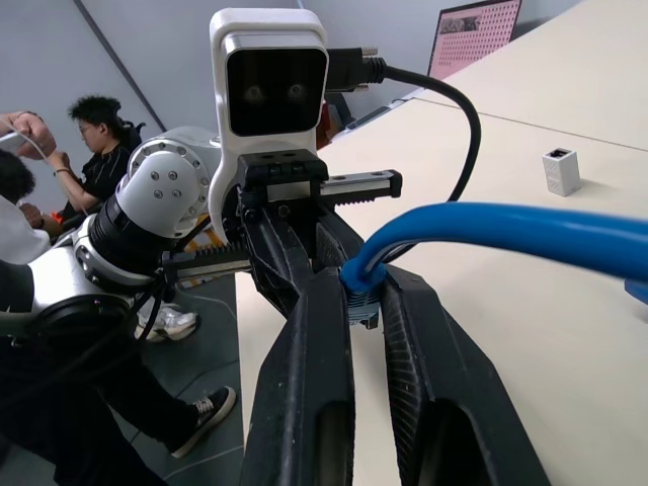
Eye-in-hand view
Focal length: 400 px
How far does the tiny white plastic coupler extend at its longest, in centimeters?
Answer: 4.0 centimeters
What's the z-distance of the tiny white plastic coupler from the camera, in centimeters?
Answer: 30.8 centimeters
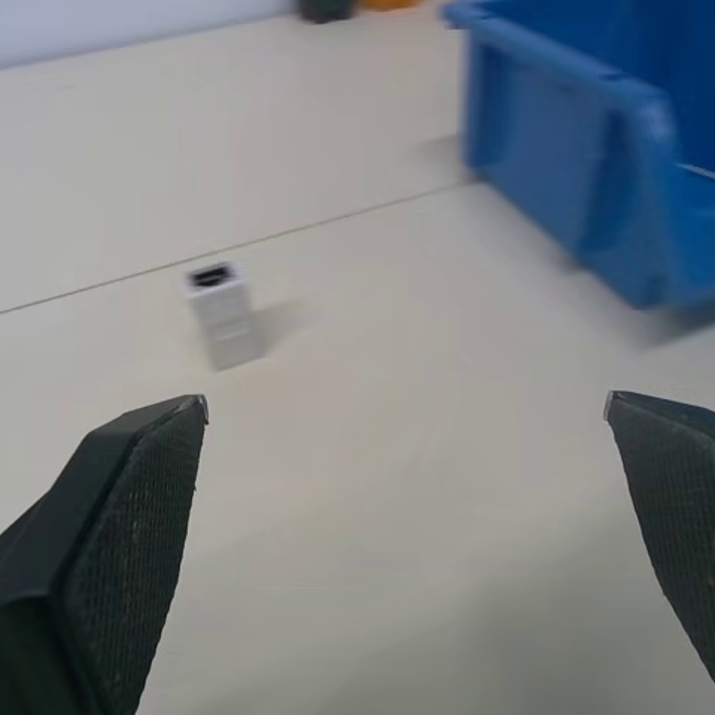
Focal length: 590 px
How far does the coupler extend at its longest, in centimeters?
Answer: 3.7 centimeters
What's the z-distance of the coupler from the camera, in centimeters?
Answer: 20.8 centimeters
